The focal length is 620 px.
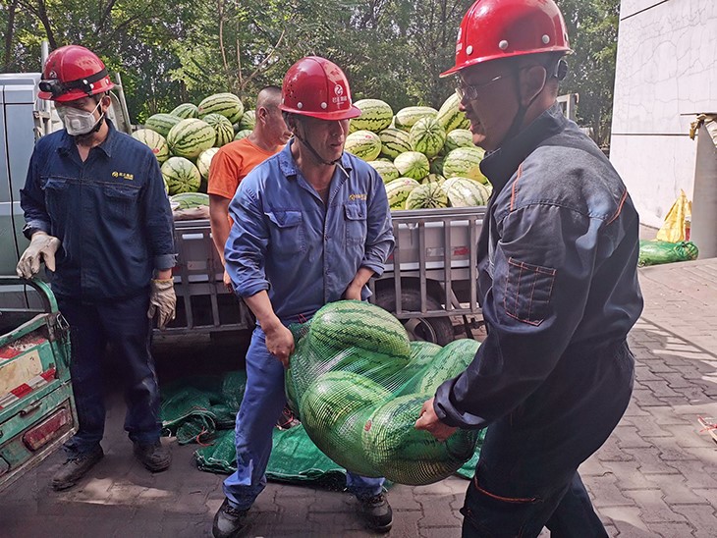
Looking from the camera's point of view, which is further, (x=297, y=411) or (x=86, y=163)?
(x=86, y=163)

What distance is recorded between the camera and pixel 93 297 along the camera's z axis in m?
3.41

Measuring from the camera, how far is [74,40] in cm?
1476

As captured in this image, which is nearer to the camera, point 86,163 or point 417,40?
point 86,163

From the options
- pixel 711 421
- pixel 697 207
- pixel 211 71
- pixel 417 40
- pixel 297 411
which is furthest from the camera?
pixel 417 40

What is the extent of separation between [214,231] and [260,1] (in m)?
12.5

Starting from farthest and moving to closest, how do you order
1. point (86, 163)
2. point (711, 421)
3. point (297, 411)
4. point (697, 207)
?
point (697, 207), point (711, 421), point (86, 163), point (297, 411)

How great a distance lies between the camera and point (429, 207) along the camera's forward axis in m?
5.16

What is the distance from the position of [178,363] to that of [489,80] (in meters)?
4.30

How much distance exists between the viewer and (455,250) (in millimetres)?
4699

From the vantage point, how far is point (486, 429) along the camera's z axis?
2.27 m

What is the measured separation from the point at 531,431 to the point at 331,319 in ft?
2.93

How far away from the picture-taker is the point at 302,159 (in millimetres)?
2830

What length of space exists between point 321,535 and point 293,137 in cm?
193

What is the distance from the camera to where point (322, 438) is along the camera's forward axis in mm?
2193

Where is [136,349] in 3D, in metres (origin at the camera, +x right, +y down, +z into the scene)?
(-1.28, 0.46, 3.58)

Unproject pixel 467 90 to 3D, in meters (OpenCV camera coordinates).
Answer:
(0.32, -0.52, 1.83)

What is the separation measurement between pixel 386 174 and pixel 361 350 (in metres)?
3.44

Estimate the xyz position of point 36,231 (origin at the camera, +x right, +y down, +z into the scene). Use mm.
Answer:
(-1739, -204, 3375)

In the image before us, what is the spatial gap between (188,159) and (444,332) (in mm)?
2797

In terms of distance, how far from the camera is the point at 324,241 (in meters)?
2.83

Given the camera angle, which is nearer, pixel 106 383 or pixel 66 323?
pixel 66 323

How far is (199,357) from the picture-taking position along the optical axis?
217 inches
